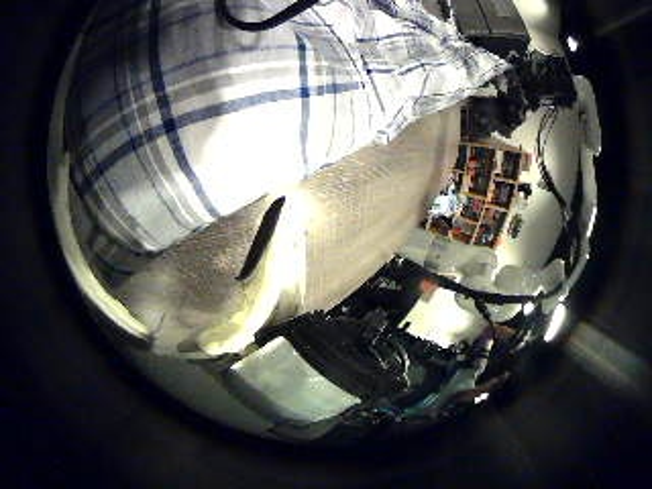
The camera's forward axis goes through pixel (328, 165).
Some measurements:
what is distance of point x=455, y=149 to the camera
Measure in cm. 53.0 centimeters, roughly.
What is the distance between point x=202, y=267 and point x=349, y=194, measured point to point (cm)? Around 11.0 centimeters, point to point.
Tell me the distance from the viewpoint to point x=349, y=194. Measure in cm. The depth is 12.0 centimeters.
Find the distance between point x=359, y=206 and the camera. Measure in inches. 5.2 inches or so.
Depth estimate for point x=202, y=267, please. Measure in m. I'd say 0.057 meters.
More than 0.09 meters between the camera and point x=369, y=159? Yep
